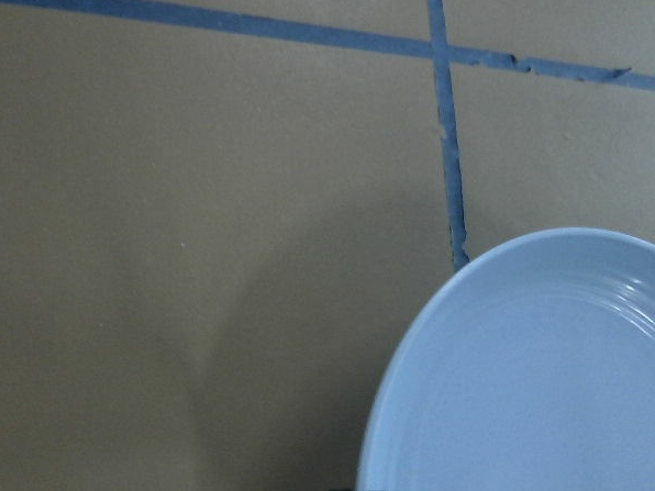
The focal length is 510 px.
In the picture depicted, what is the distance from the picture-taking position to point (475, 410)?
20.2cm

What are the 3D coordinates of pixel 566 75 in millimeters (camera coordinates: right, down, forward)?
(142, -101, 304)

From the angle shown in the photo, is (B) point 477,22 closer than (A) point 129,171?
No

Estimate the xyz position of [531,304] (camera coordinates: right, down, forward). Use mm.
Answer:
(85, 25, 213)

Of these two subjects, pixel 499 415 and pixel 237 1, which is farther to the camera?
pixel 237 1

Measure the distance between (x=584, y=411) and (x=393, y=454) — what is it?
0.090m

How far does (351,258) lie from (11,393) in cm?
14.5

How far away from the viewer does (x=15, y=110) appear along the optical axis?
19.5 cm

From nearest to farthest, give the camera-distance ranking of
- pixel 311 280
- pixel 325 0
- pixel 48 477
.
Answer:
pixel 48 477
pixel 311 280
pixel 325 0

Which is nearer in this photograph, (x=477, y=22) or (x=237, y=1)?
(x=237, y=1)

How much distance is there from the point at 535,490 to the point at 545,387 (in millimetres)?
41

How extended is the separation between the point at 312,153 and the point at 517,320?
116 mm

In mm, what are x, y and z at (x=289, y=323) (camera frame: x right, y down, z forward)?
(-17, 34, 224)

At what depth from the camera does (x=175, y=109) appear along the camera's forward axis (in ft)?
0.710

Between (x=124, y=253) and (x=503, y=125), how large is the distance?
0.208 m

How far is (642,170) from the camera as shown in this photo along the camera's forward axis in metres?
0.316

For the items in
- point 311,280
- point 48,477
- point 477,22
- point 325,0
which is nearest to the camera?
point 48,477

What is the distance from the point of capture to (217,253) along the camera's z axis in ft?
0.708

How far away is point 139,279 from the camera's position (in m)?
0.202

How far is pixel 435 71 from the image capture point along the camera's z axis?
273 mm

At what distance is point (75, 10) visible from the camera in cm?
20.8

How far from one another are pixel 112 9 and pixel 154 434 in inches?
6.89

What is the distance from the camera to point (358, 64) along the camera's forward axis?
255 mm
